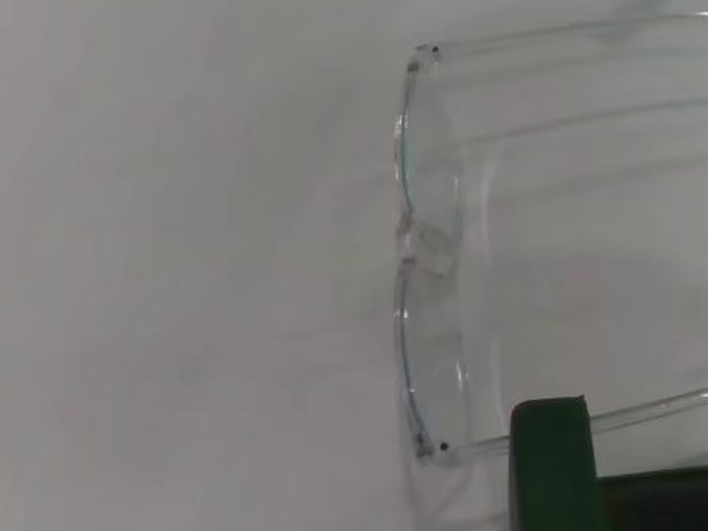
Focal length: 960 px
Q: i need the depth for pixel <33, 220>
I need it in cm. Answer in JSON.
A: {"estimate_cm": 41.7}
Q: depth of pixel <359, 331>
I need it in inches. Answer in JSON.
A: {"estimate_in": 12.8}
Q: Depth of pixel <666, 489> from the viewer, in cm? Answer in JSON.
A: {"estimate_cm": 25.3}
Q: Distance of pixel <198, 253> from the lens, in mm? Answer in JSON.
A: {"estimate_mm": 371}
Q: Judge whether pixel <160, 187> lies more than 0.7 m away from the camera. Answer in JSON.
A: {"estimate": false}
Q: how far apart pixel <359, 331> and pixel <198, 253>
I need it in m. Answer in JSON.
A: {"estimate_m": 0.081}
